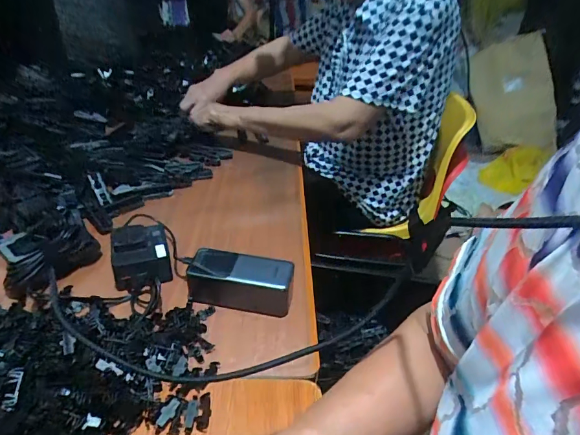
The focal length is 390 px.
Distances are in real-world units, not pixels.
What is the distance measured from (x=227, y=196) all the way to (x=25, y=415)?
45.5cm

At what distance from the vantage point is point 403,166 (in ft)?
2.98

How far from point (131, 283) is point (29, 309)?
11.6cm

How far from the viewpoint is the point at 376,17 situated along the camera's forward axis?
0.80 metres

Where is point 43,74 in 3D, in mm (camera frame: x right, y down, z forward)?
(-661, -383, 1044)

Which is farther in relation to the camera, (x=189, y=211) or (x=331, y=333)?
(x=331, y=333)

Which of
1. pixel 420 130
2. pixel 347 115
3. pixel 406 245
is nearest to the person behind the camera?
pixel 347 115

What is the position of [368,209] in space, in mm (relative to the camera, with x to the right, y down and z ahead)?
(190, -20, 947)

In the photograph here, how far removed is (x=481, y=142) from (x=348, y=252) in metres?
2.04

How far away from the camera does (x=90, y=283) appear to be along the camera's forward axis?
1.687ft

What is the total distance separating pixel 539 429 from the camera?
19.3 cm

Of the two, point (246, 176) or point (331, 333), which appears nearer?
point (246, 176)

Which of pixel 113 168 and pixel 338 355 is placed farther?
pixel 338 355

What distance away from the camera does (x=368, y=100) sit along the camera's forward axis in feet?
2.44

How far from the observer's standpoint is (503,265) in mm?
251

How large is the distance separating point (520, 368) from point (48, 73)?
4.120 feet

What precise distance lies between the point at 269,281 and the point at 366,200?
0.52 meters

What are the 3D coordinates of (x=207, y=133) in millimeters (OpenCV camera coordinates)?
(-187, -192, 883)

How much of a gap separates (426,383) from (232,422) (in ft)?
0.62

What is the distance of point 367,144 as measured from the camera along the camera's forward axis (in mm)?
866

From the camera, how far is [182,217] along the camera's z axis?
645 millimetres

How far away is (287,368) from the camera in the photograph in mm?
430

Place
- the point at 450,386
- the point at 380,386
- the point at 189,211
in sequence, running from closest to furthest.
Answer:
1. the point at 450,386
2. the point at 380,386
3. the point at 189,211
